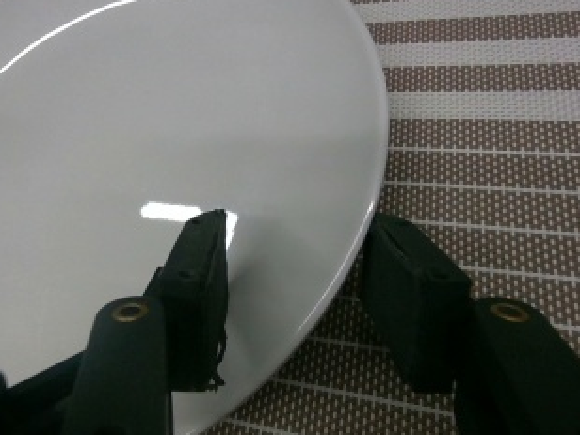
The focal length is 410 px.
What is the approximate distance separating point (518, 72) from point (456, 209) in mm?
55

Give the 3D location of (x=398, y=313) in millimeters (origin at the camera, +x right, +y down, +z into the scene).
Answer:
(20, 18, 78)

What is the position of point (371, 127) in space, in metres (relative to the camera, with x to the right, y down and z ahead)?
(0.018, -0.021, 0.095)

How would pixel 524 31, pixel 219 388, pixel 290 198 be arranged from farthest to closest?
pixel 524 31, pixel 290 198, pixel 219 388

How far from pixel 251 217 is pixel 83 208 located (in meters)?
0.067

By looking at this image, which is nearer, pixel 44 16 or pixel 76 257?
pixel 76 257

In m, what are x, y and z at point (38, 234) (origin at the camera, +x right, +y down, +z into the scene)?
(-0.085, 0.006, 0.133)

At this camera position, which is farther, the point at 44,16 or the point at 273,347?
the point at 44,16

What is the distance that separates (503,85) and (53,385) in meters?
0.149

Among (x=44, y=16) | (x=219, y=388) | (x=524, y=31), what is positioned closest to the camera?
(x=219, y=388)

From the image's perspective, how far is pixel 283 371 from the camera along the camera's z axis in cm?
11.5

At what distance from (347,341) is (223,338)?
44 millimetres

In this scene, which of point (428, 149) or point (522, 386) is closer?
point (522, 386)

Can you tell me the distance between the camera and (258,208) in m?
0.105

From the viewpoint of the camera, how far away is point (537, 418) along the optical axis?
5.0 centimetres

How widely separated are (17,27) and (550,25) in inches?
8.35

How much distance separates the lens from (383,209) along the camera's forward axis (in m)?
0.129

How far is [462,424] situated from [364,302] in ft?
0.095

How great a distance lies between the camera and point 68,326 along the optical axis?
0.343 ft

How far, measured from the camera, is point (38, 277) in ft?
0.396

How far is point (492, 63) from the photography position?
0.470ft

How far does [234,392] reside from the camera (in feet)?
0.250

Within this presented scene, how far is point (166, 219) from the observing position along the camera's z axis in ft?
0.394
